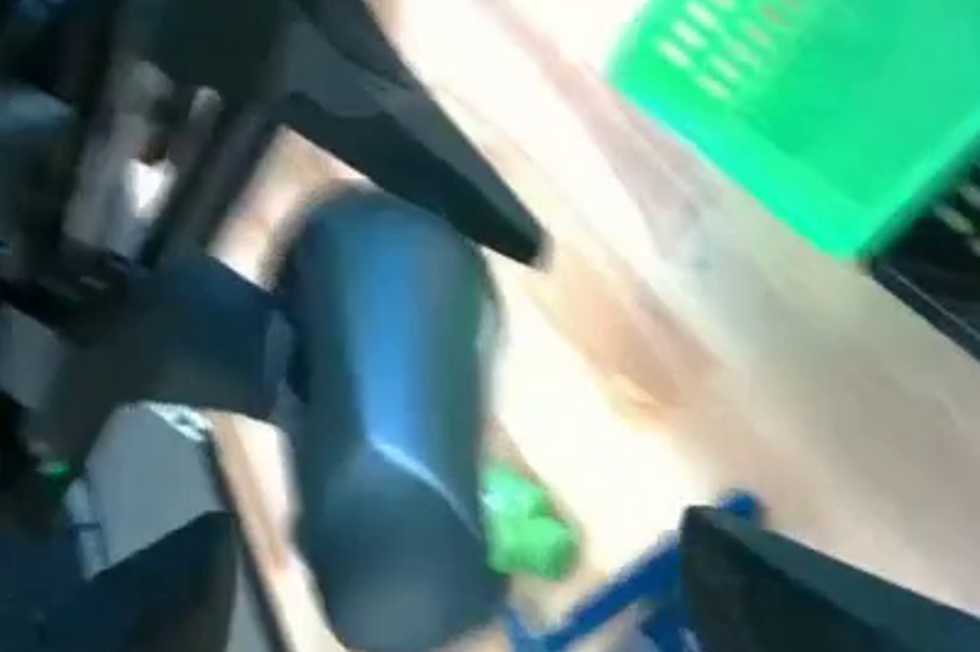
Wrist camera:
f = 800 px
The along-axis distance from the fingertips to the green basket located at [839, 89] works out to 191 millimeters.
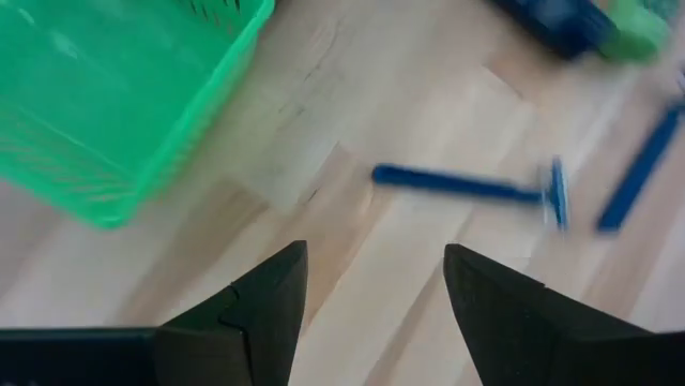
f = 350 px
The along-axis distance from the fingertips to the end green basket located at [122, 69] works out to 92 millimeters.
